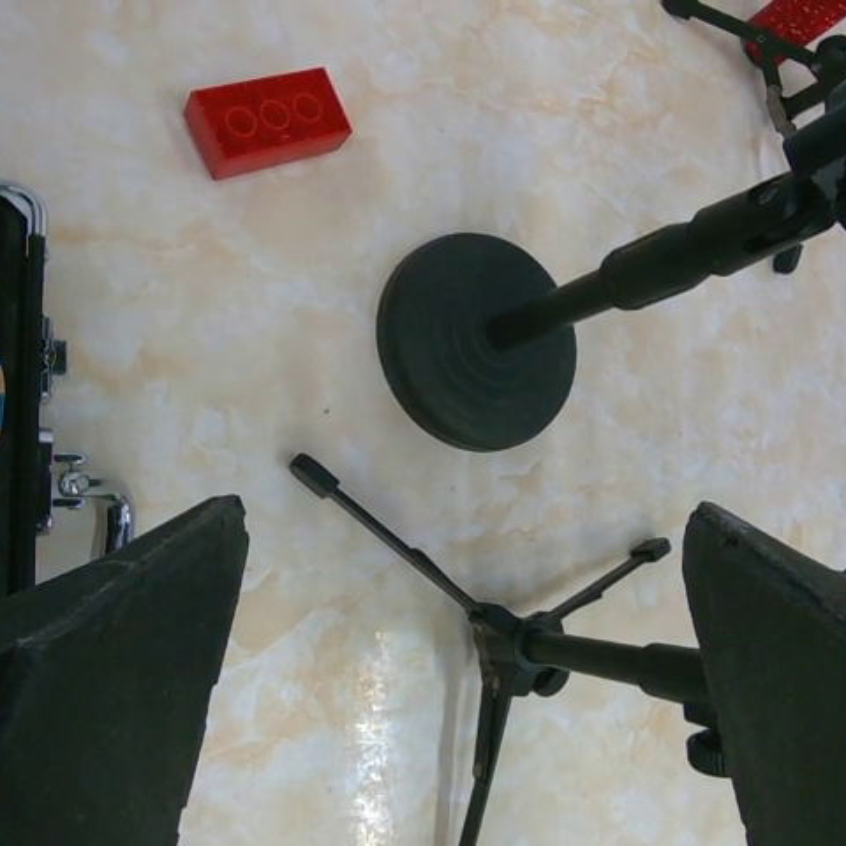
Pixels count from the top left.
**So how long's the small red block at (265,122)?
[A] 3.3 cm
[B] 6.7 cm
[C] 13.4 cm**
[B] 6.7 cm

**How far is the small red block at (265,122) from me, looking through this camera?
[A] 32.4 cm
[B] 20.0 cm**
[A] 32.4 cm

